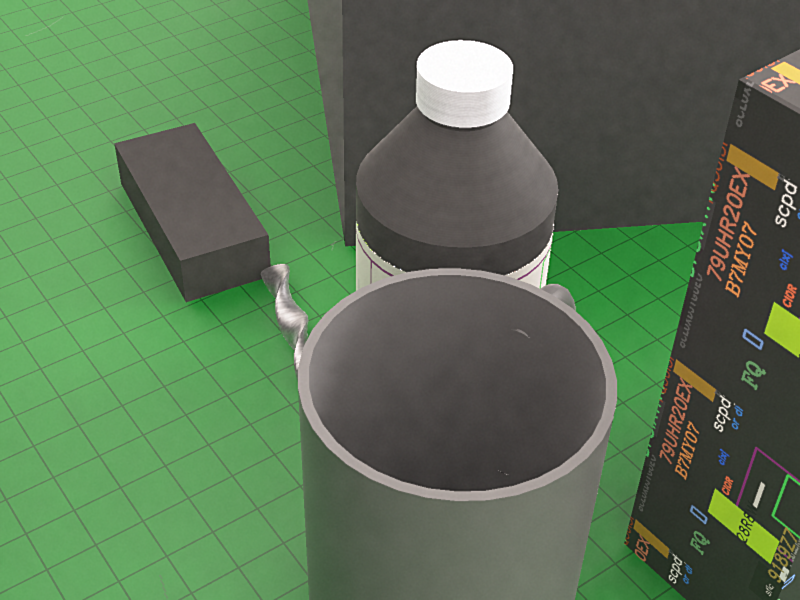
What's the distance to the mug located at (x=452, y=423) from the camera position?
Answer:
16.3 in
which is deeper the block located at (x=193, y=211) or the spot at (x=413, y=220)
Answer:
the block located at (x=193, y=211)
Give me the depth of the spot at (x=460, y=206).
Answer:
15.1 in
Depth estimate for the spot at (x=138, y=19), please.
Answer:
27.1 in
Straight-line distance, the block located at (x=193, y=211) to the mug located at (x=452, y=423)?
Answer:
6.8 in
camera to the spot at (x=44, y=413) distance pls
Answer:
18.4 in
